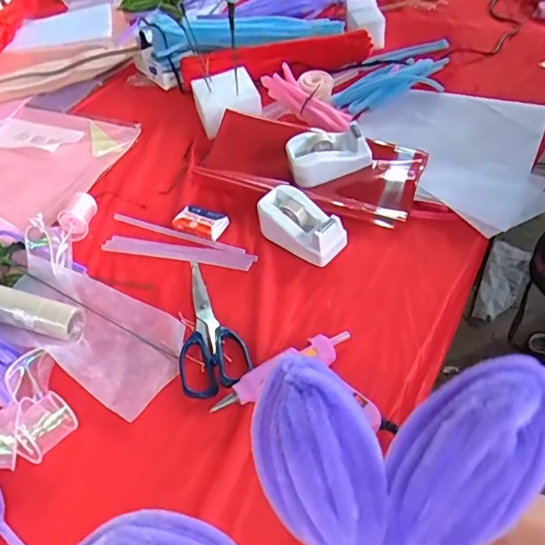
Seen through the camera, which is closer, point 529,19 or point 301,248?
point 301,248

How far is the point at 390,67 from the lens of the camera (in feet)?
2.540

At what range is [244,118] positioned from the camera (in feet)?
2.330

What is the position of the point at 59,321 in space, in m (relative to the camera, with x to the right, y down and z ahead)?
(-0.218, 0.050, 0.526)

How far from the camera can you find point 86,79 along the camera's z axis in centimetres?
90.8

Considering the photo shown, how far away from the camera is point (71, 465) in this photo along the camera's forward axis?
438mm

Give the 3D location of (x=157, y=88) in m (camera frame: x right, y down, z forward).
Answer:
(-0.188, -0.300, 0.854)

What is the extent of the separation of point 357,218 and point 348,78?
0.954 ft

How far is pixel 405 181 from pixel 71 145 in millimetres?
485

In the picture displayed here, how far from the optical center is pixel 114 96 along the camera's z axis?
0.867 m

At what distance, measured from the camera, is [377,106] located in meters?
0.728

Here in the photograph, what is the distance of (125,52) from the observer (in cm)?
92.8

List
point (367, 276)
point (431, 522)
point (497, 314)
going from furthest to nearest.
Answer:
1. point (497, 314)
2. point (367, 276)
3. point (431, 522)

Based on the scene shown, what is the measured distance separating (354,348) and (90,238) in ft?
1.189

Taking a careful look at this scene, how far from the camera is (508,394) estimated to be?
0.135m

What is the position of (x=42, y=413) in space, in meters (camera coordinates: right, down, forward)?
(-0.214, 0.132, 0.474)

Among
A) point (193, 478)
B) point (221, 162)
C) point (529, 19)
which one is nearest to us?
point (193, 478)

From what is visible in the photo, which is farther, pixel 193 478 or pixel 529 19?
pixel 529 19

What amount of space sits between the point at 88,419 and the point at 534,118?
648 mm

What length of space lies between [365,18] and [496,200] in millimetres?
413

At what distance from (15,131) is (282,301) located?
1.791ft

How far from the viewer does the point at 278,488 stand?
0.492 ft

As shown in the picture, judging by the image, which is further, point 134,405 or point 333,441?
point 134,405
